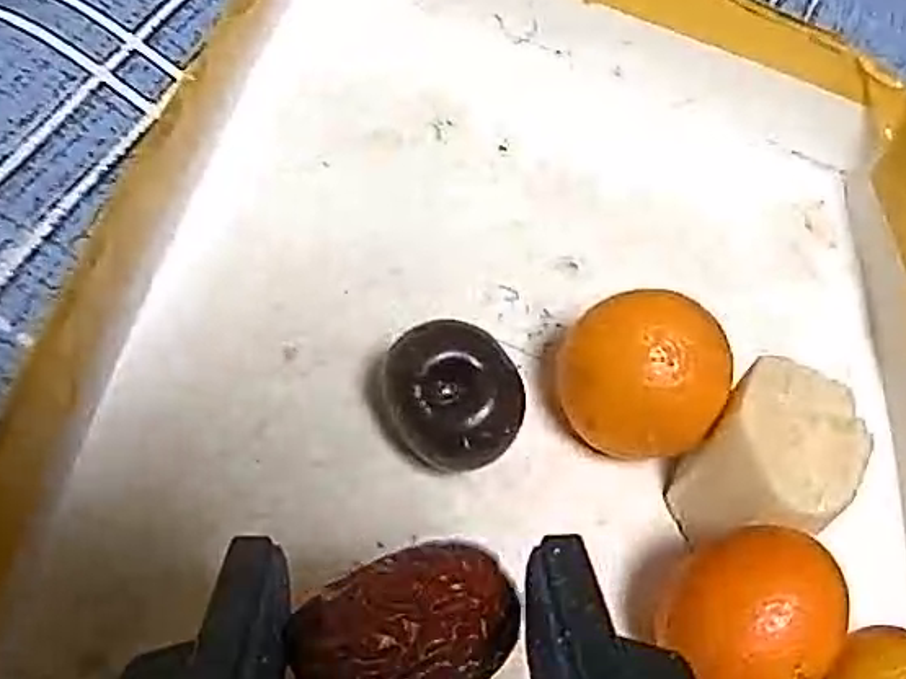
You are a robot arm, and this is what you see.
(1) Is the 1cm finger gap too small to fit the orange seen at (643,363)?
Solution: yes
(2) Is a gripper opening of 6cm too small to fit around the dark fruit seen at (454,400)?
Solution: no
(3) With the orange seen at (643,363) as reference, answer right or left: where is the dark fruit seen at (454,400) in the image?
Solution: left
